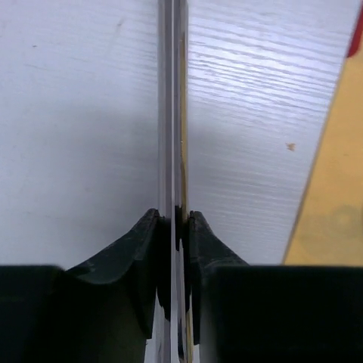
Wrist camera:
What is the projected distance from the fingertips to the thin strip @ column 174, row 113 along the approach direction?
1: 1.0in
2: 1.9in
2: 1.9in
